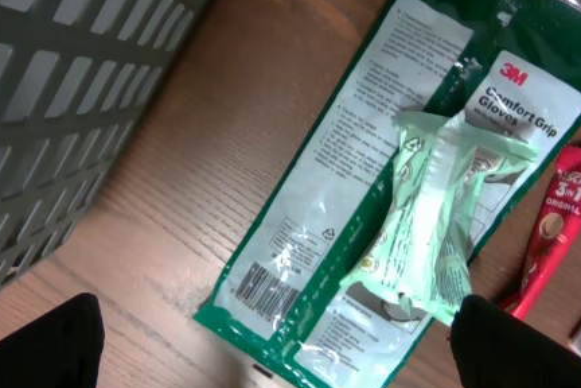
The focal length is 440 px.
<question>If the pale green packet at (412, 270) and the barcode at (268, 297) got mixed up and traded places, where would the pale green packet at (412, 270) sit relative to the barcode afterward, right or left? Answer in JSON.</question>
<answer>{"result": "left"}</answer>
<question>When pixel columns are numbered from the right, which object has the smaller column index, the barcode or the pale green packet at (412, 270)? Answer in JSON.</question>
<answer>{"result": "the pale green packet"}</answer>
